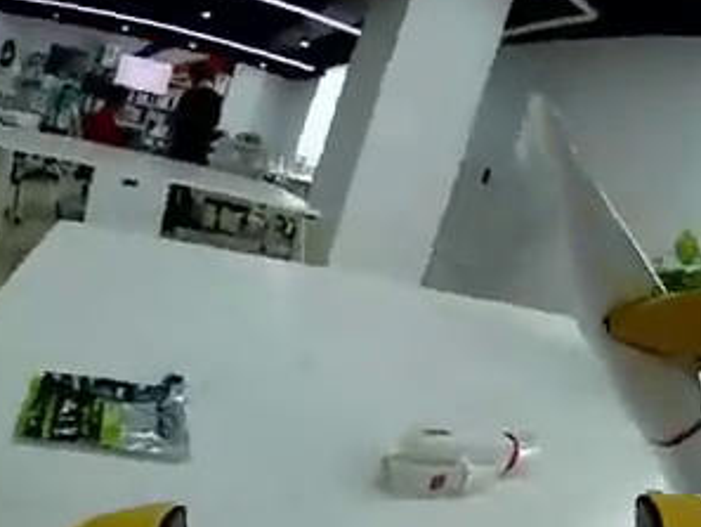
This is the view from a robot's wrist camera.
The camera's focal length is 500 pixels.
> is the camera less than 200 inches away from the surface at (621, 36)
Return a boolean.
true
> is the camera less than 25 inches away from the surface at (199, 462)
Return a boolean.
true
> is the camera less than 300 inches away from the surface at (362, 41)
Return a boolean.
true
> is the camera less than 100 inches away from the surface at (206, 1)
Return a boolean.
false
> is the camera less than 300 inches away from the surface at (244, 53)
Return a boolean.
true
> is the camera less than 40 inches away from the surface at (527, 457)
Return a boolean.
true
